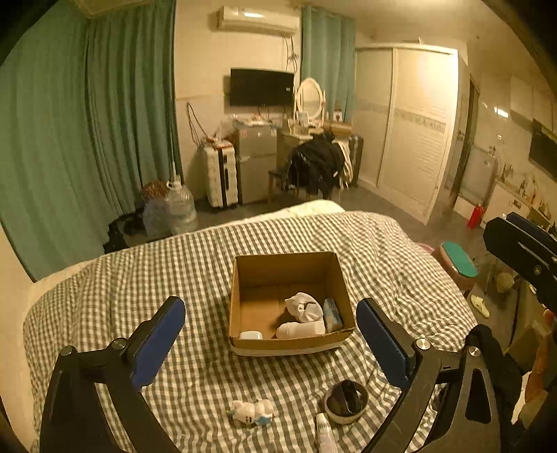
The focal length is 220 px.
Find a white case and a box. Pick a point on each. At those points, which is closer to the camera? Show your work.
White case: at (221, 183), depth: about 194.1 cm
Box: at (264, 280), depth: about 50.2 cm
Depths: 50.2 < 194.1
Answer: box
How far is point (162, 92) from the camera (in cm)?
159.2
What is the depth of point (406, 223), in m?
2.023
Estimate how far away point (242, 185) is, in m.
2.079
